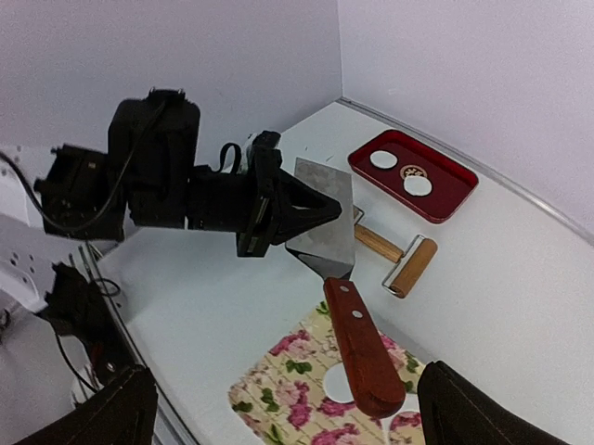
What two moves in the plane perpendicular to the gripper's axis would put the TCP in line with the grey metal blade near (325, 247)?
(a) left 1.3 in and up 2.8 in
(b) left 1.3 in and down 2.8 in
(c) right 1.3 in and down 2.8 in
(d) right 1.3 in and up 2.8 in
(c) right 1.3 in and down 2.8 in
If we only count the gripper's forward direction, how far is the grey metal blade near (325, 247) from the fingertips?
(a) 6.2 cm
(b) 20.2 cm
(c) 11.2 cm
(b) 20.2 cm
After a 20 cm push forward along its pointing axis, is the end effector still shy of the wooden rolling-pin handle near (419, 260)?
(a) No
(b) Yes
(b) Yes
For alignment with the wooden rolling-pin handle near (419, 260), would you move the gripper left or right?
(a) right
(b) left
(a) right
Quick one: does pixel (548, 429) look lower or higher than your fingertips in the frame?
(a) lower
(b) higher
(a) lower
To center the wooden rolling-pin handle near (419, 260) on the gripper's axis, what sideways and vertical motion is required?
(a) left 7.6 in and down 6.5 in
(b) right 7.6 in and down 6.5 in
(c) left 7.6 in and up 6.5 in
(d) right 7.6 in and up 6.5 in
(b) right 7.6 in and down 6.5 in
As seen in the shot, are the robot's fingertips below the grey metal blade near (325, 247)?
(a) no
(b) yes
(b) yes
